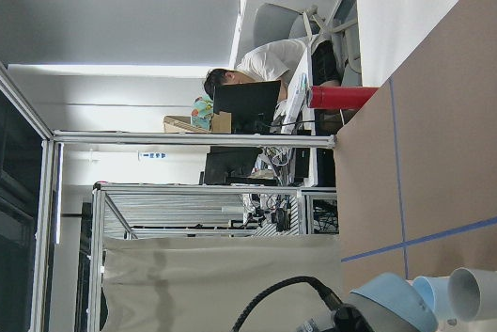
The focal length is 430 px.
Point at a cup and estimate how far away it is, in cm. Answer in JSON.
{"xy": [473, 287], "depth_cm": 63.2}
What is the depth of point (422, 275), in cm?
88.1
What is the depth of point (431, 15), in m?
1.032
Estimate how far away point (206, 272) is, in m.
1.895
